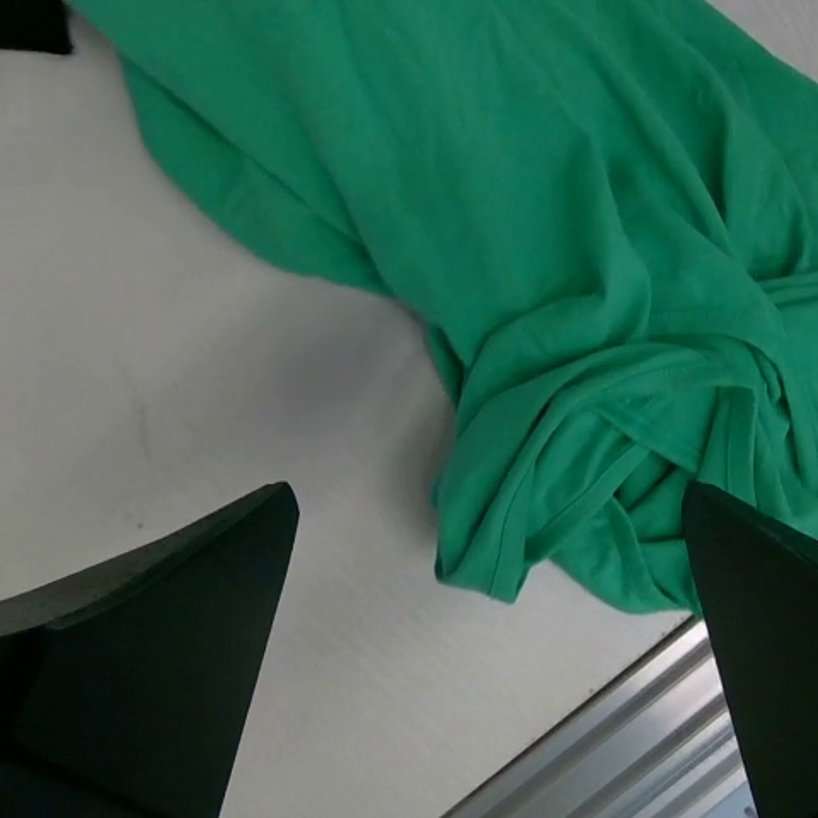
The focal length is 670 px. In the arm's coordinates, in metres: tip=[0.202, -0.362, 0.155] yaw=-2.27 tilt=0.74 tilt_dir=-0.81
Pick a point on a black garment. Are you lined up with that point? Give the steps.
Black garment: at (11, 34)
Going straight down, the gripper lands at: (461, 416)
Offset right in the picture ≈ -0.166 m
Offset up in the picture ≈ 0.143 m
Picture right, in the arm's axes = (cos(yaw), sin(yaw)) = (cos(-2.27), sin(-2.27)) = (-0.644, -0.765)
Picture up, in the arm's axes = (-sin(yaw), cos(yaw)) = (0.765, -0.644)
Move = offset right · picture right + offset up · picture up = -0.166 · (-0.644, -0.765) + 0.143 · (0.765, -0.644) = (0.216, 0.035) m
Goal = tip + move = (0.202, -0.362) + (0.216, 0.035) = (0.418, -0.327) m
Distance to move = √(0.216² + 0.035²) = 0.219 m
Lined up (within 0.02 m)? 0.219 ≥ 0.02, so no
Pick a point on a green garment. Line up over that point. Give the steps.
Green garment: at (658, 251)
Going straight down, the gripper lands at: (461, 416)
Offset right in the picture ≈ 0.076 m
Offset up in the picture ≈ 0.064 m
Picture right, in the arm's axes = (cos(yaw), sin(yaw)) = (cos(-2.27), sin(-2.27)) = (-0.644, -0.765)
Picture up, in the arm's axes = (-sin(yaw), cos(yaw)) = (0.765, -0.644)
Move = offset right · picture right + offset up · picture up = 0.076 · (-0.644, -0.765) + 0.064 · (0.765, -0.644) = (0.000, -0.099) m
Goal = tip + move = (0.202, -0.362) + (0.000, -0.099) = (0.202, -0.461) m
Distance to move = √(0.000² + (-0.099)²) = 0.099 m
Lined up already (within 0.02 m)? 0.099 ≥ 0.02, so no
